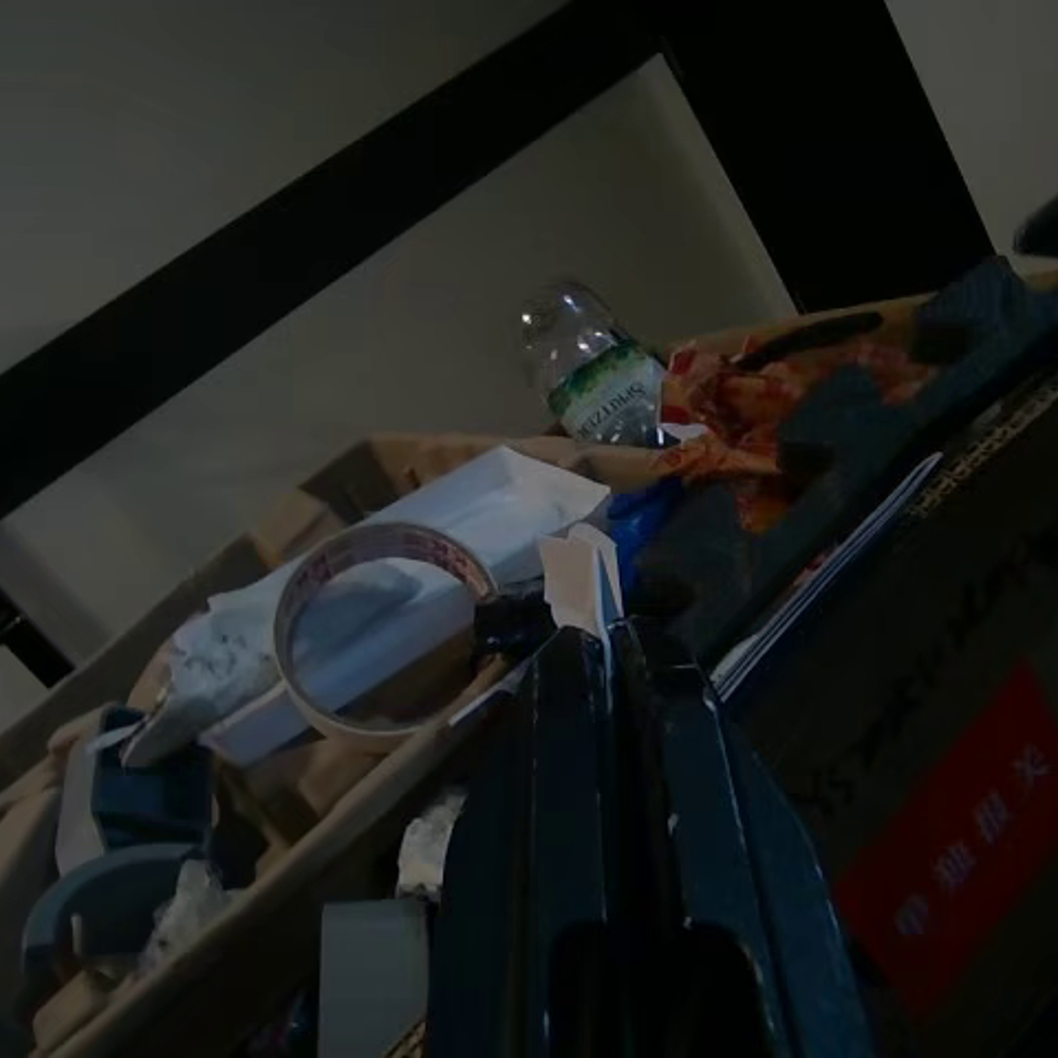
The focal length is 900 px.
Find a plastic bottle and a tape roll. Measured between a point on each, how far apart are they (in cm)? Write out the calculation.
Plastic bottle: pixel (591, 378), depth ~ 48.9 cm
Tape roll: pixel (380, 622), depth ~ 32.7 cm
Offset in the image plane ~ 14.8 cm
Depth offset = 48.9 - 32.7 = 16.2 cm
Distance = sqrt(offset in the image plane**2 + depth offset**2) = sqrt(14.8**2 + 16.2**2) = 21.9 cm
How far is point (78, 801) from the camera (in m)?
0.284
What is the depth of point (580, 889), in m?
0.067
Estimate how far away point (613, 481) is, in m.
0.389
